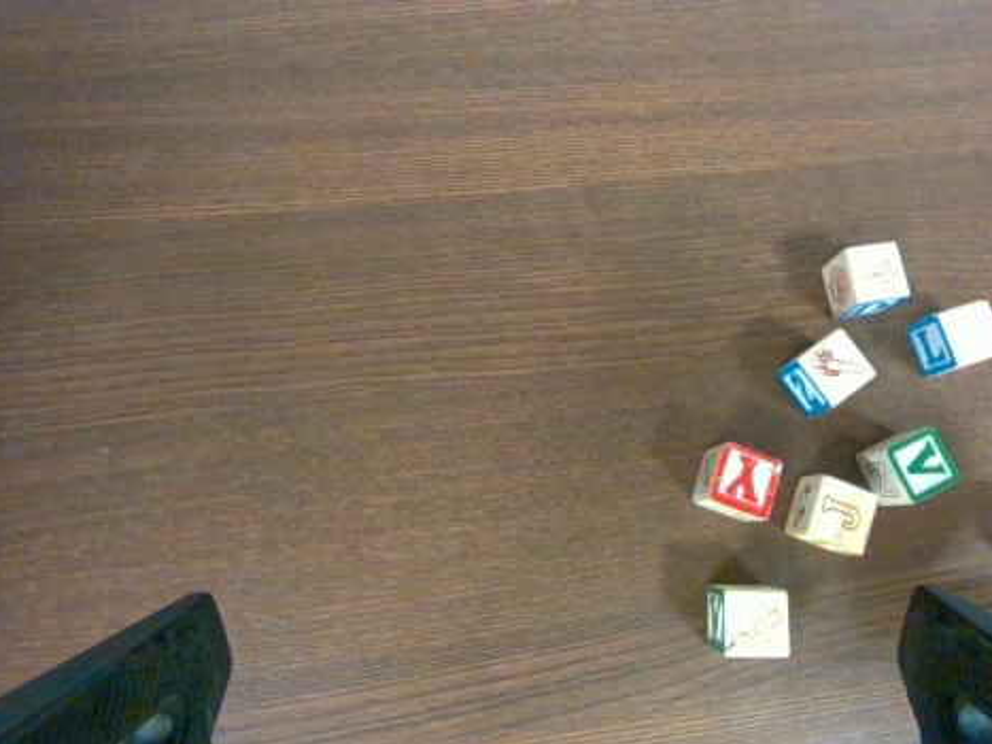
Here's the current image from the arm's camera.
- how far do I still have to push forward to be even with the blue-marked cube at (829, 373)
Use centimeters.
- 24 cm.
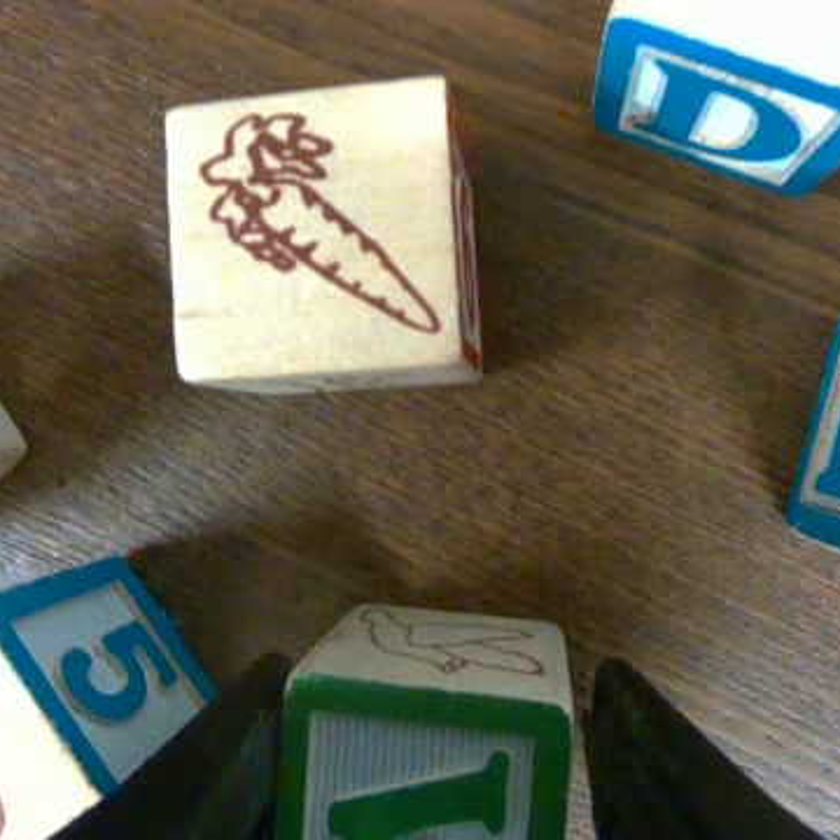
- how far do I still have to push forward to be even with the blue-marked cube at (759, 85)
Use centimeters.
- 2 cm.
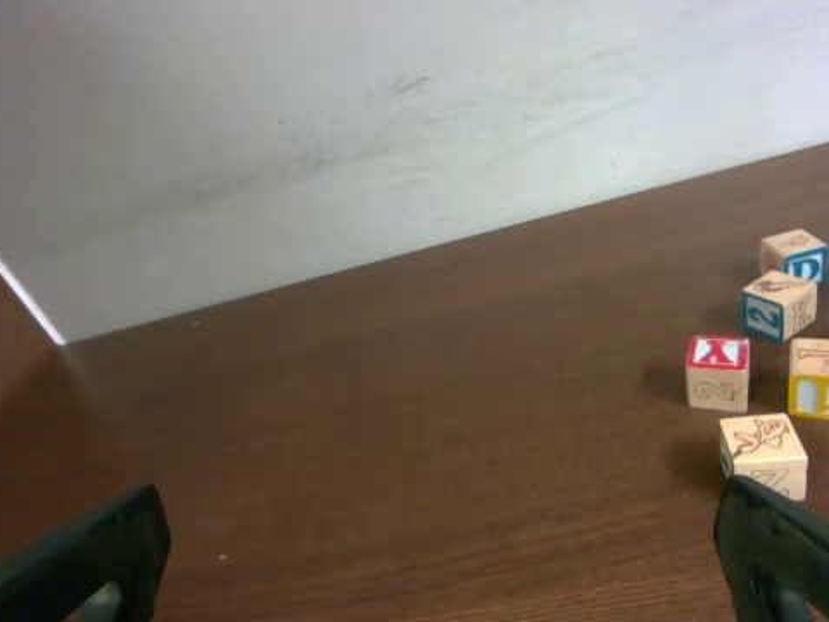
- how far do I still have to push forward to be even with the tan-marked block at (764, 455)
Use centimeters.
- 13 cm.
